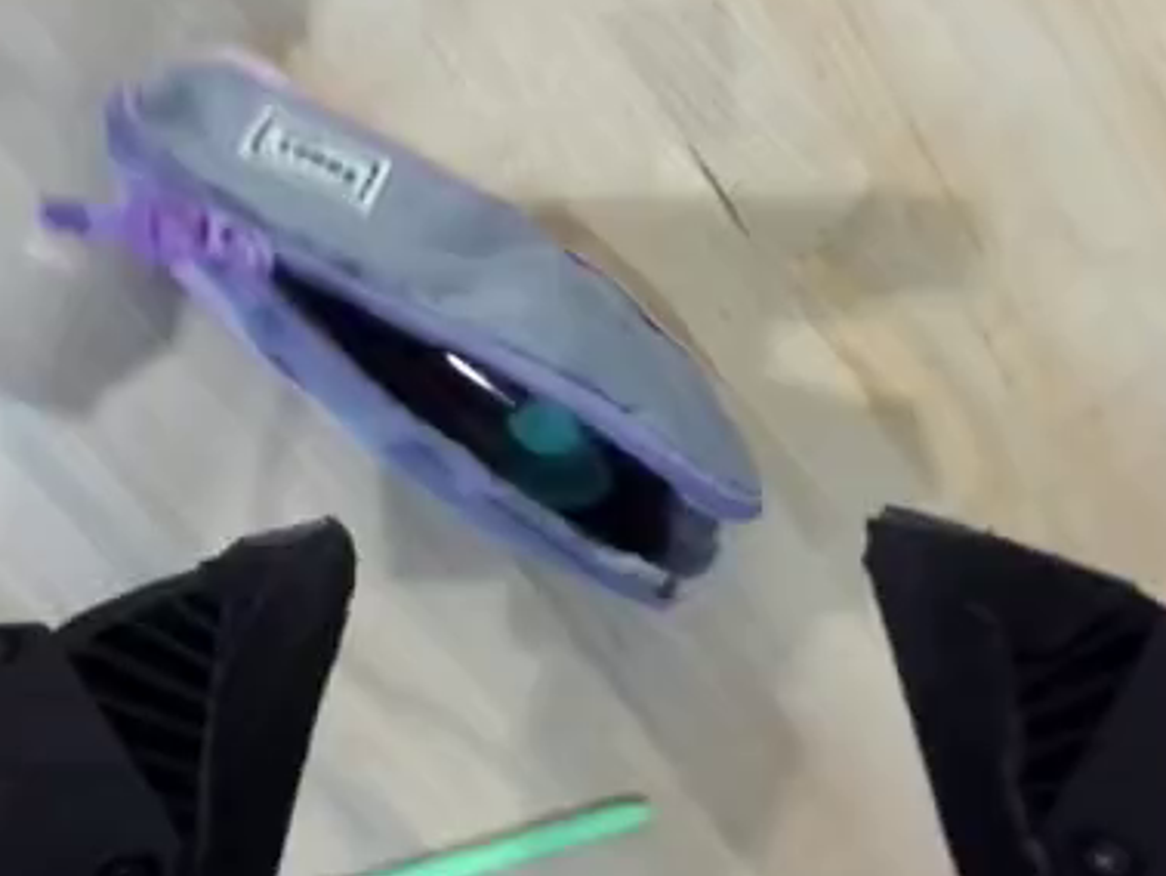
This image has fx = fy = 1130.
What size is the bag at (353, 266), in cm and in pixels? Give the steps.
Actual span ≈ 21.8 cm
Endpoints: (114, 97), (721, 526)
Span in the image = √((721 − 114)² + (526 − 97)²) = 743 px
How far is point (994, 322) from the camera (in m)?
0.401
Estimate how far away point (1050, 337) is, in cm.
40.3
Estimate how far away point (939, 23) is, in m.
0.378
